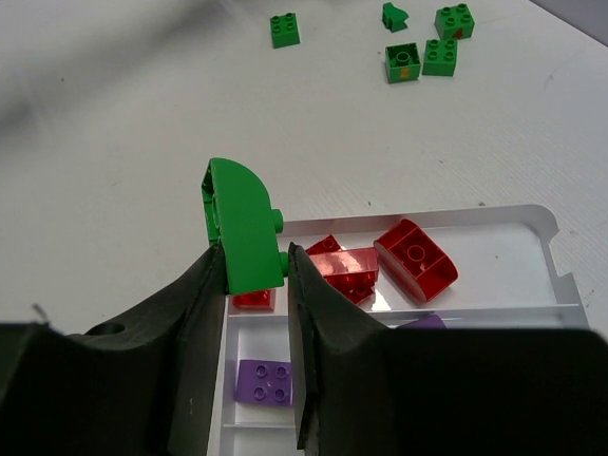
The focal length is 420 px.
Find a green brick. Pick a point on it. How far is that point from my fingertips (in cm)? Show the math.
Where the fingertips would meet: at (258, 255), depth ~ 14.9 cm
Green brick: at (455, 23), depth ~ 43.9 cm
Forward = object depth - fingertip depth = 43.9 - 14.9 = 29.0 cm
Right of the fingertips ~ 19.9 cm
Down from the fingertips ~ -21.5 cm
Distance = sqrt(forward**2 + right**2 + down**2) = sqrt(29.0**2 + 19.9**2 + (-21.5)**2) = 41.2 cm
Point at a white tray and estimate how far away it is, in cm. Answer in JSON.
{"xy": [509, 286], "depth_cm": 33.4}
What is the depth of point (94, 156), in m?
0.48
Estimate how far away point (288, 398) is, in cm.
31.2
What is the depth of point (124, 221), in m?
0.44
